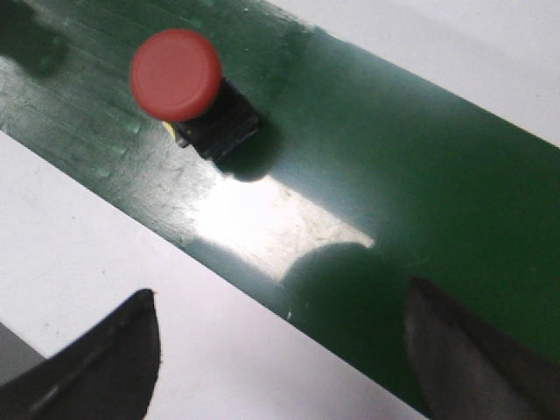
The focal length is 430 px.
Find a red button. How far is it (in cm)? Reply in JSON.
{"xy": [176, 69], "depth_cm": 17.0}
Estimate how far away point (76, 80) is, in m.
0.26
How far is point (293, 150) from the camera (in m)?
0.24
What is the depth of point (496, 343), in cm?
8.1
